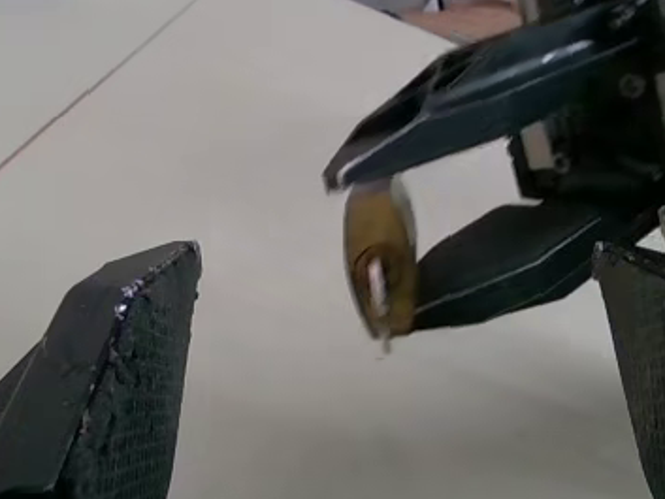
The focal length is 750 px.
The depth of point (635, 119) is 0.151 meters.
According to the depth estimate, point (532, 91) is 0.131 meters from the camera.
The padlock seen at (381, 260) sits 0.124 meters from the camera.
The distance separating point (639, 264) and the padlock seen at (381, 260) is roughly 0.043 meters.
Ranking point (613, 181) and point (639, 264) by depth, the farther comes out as point (613, 181).
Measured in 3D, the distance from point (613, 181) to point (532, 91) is 0.037 meters.
